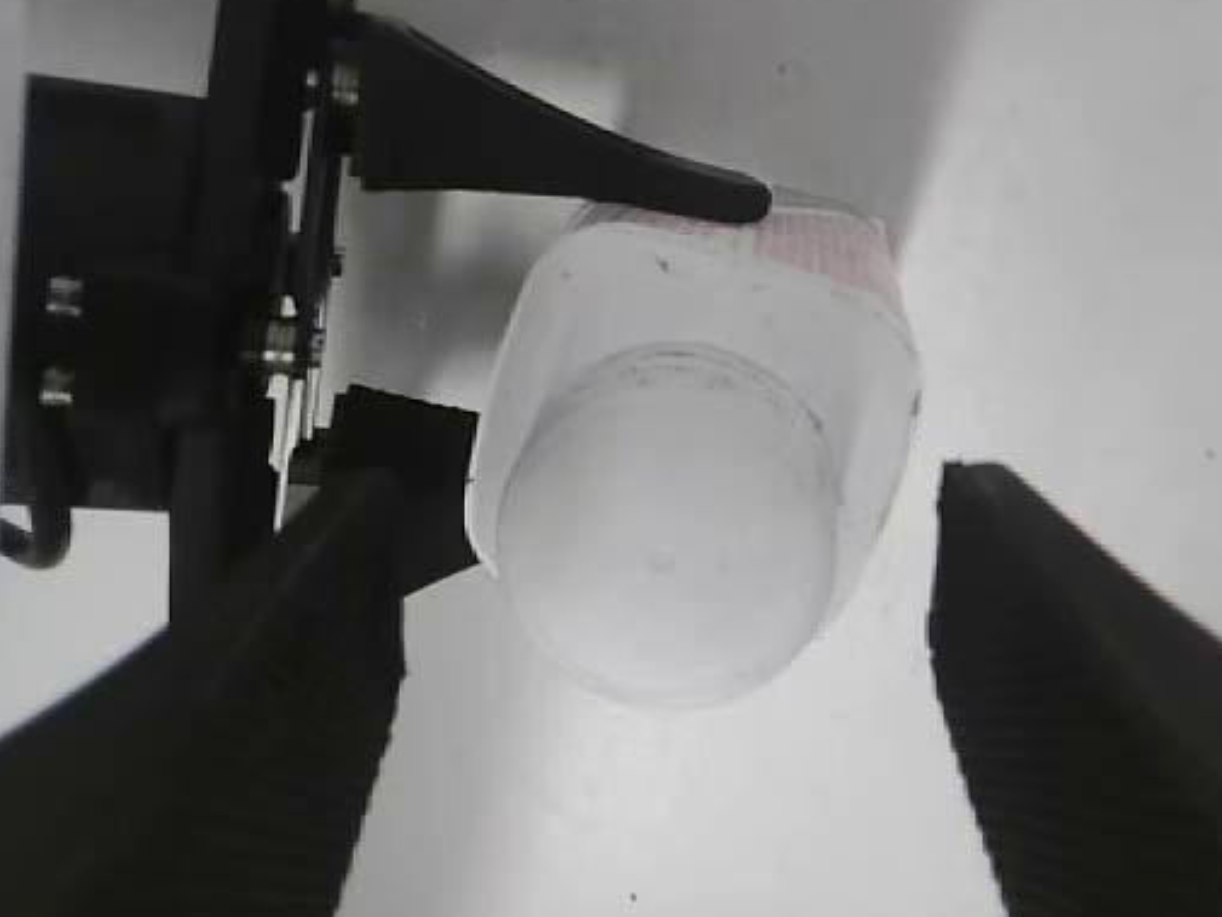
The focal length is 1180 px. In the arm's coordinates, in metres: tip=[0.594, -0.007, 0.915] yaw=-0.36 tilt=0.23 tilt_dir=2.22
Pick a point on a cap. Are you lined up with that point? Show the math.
Cap: pixel (664, 550)
Spot straight below the gripper: (685, 509)
Gap right in the image ≈ -0.002 m
Gap up in the image ≈ -0.005 m
Image right, in the arm's axes = (cos(yaw), sin(yaw)) = (cos(-0.36), sin(-0.36)) = (0.936, -0.352)
Image up, in the arm's axes = (-sin(yaw), cos(yaw)) = (0.352, 0.936)
Move = gap right × image right + gap up × image up = -0.002 × (0.936, -0.352) + (-0.005) × (0.352, 0.936) = (-0.004, -0.004) m
Target = tip + move = (0.594, -0.007) + (-0.004, -0.004) = (0.590, -0.011) m
Distance to move = √((-0.004)² + (-0.004)²) = 0.006 m
Lined up (within 0.02 m)? 0.006 < 0.02, so yes
